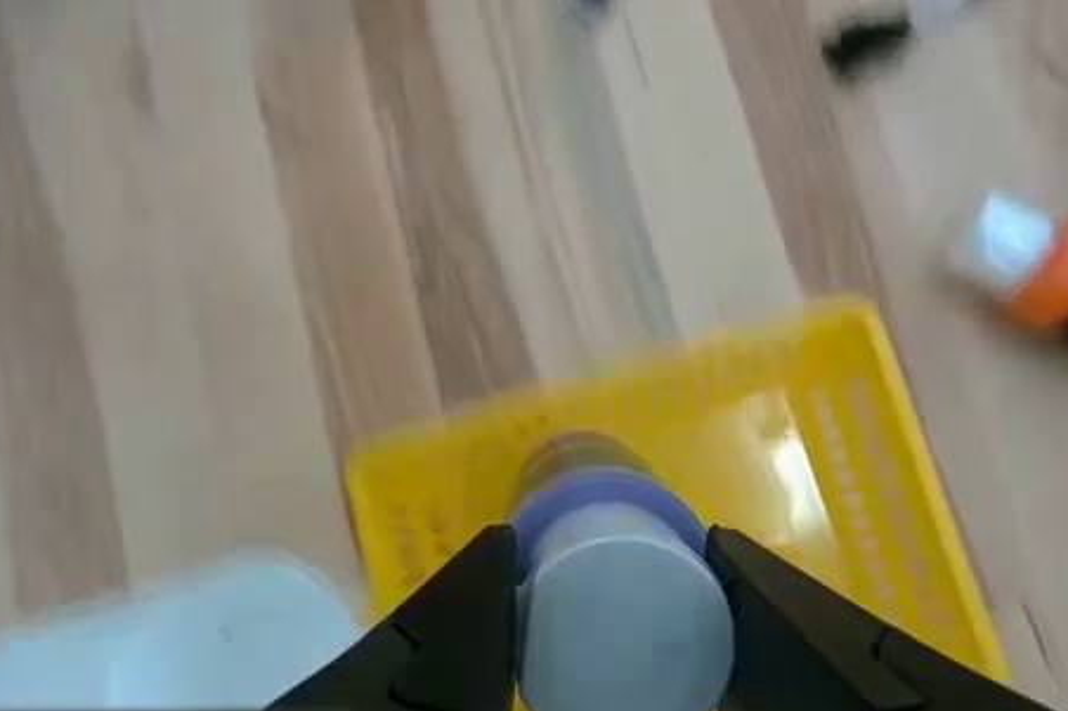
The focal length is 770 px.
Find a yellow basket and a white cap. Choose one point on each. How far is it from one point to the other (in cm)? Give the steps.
Yellow basket: pixel (766, 421), depth ≈ 25.3 cm
White cap: pixel (1003, 246), depth ≈ 22.9 cm
Gap across the image ≈ 8.3 cm
Depth gap = 25.3 − 22.9 = 2.4 cm
Distance = √(gap across the image² + depth gap²) = √(8.3² + 2.4²) = 8.6 cm
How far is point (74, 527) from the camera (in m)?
0.284
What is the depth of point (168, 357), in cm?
28.6
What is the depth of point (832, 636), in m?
0.071
